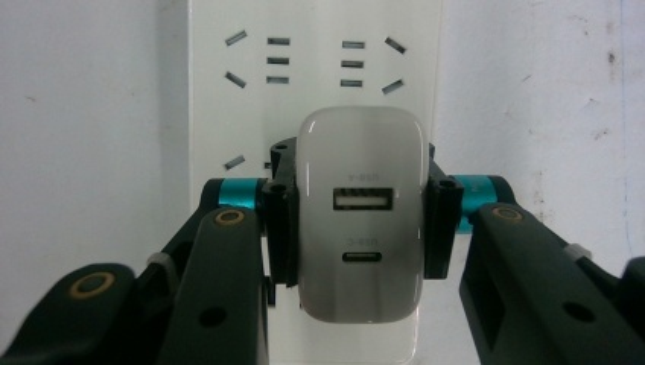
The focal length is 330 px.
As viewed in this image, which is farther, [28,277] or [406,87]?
[28,277]

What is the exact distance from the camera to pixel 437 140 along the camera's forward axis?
142 millimetres

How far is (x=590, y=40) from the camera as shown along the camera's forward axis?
0.136m

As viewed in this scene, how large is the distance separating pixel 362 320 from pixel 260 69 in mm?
85

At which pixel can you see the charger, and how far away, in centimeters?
(361, 206), 8.8 centimeters

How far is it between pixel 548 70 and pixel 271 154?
122 mm

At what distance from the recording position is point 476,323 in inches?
2.92

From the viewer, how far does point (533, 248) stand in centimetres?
6.5

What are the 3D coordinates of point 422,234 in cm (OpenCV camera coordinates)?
(2.8, 1.4, 9.0)

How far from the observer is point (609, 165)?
0.143 m

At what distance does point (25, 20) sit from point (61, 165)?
6.1 centimetres

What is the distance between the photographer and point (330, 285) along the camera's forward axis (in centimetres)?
9.1

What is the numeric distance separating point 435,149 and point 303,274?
85 millimetres

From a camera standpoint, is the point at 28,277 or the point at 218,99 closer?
the point at 218,99

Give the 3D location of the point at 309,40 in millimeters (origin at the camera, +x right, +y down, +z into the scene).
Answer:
(-4, -47, 109)

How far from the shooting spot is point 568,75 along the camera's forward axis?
13.8cm

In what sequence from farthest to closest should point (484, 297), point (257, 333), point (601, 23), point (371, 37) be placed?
point (601, 23) → point (371, 37) → point (484, 297) → point (257, 333)

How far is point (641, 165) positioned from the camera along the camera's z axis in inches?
5.63
